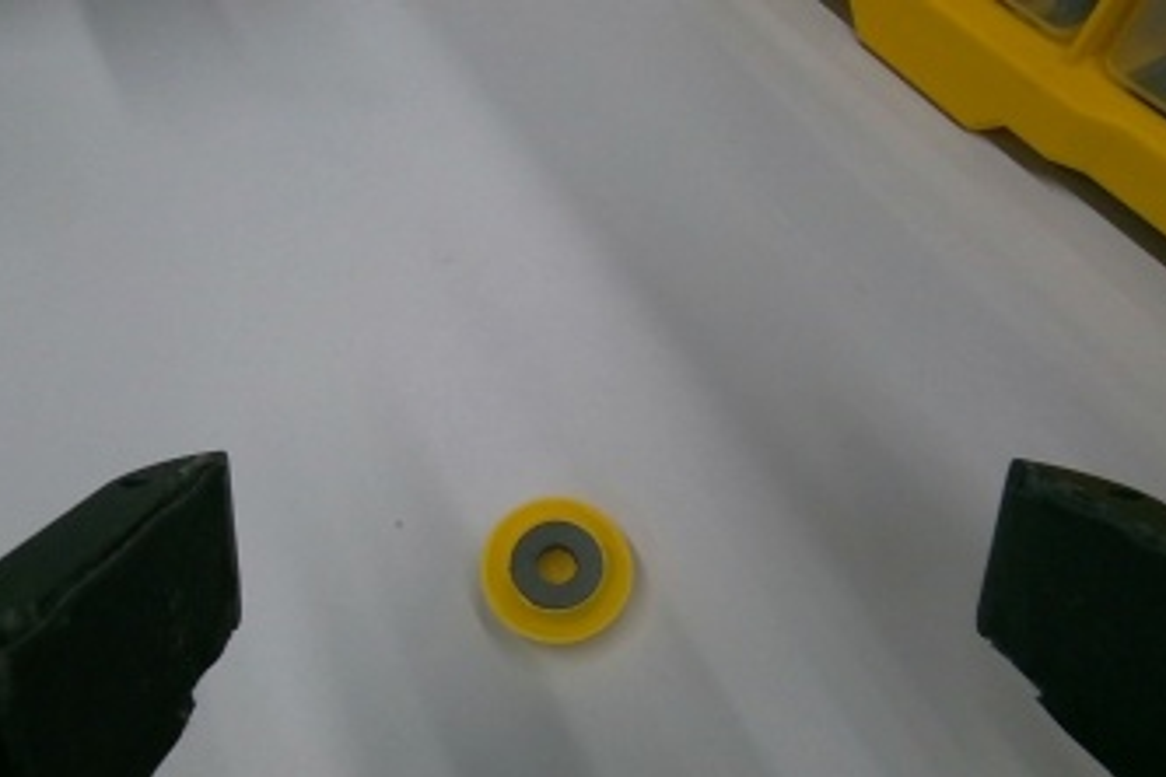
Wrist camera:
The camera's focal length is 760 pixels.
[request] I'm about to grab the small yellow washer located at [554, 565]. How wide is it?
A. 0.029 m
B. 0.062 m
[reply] A. 0.029 m
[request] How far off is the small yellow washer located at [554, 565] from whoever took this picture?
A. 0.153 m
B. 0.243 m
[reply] A. 0.153 m
